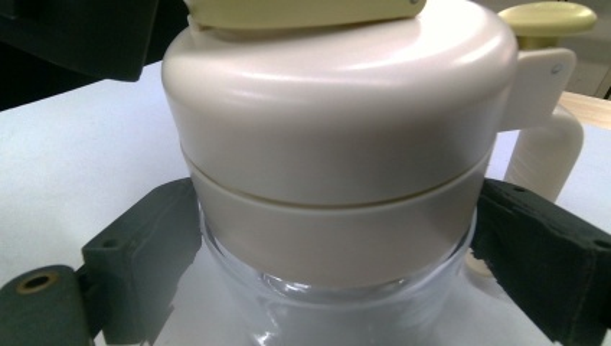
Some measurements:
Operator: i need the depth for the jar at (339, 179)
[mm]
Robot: 43 millimeters
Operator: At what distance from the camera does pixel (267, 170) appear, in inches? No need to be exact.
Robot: 2 inches
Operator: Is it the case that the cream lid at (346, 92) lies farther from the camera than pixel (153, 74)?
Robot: Nope
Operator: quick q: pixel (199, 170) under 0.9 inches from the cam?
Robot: Nope
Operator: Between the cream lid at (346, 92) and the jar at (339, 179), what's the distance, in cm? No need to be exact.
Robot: 1 centimeter
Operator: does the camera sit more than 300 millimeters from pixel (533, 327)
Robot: Nope
